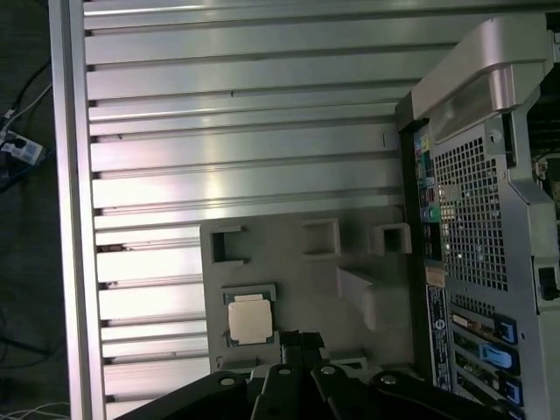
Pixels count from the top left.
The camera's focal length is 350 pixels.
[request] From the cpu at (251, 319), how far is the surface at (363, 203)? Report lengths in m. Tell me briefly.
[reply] 0.170 m or so.
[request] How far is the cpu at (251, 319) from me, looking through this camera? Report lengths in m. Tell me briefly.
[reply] About 0.347 m.
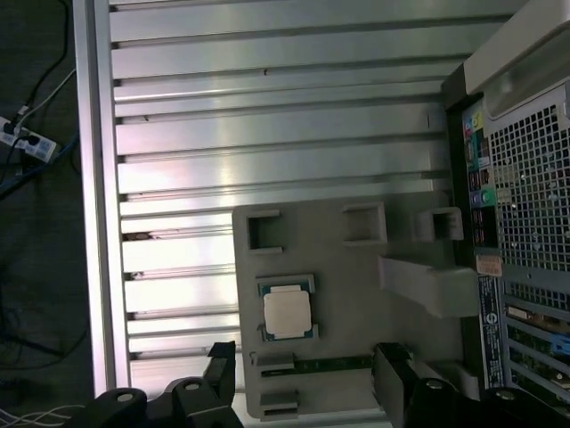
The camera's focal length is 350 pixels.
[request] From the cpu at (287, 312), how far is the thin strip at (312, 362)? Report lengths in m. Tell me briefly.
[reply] 0.057 m or so.
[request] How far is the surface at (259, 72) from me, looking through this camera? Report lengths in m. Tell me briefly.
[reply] About 0.360 m.
